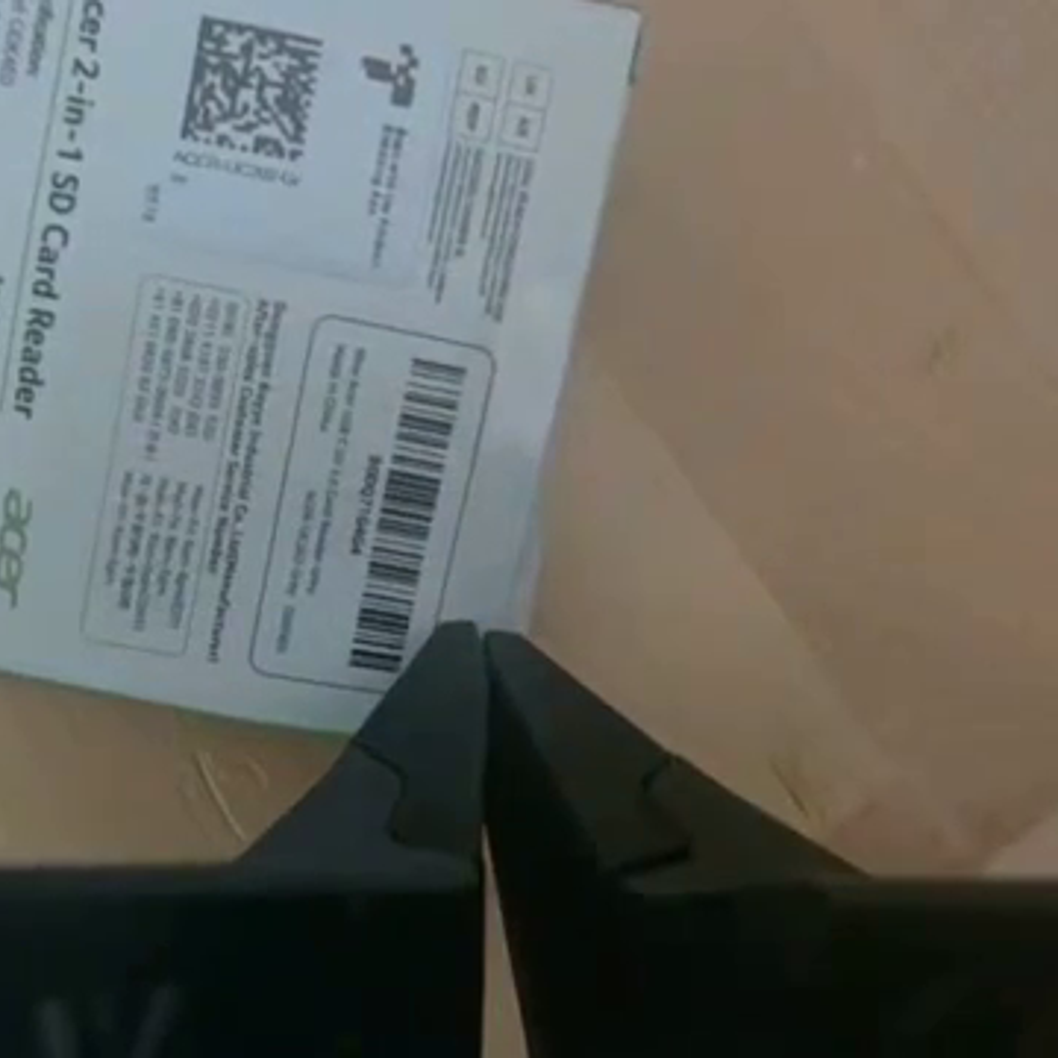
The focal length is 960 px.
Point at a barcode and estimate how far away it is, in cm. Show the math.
Pixel: (439, 380)
Endpoints: (372, 671), (440, 365)
Span in pixels = √((440 − 372)² + (671 − 365)²) = 313 px
Real span ≈ 3.3 cm
Depth = focal length × real span ÷ span in pixels = 960 × 3.3 ÷ 313 = 10.1 cm
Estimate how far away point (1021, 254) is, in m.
0.119
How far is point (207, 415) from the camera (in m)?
0.099
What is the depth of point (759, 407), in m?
0.118
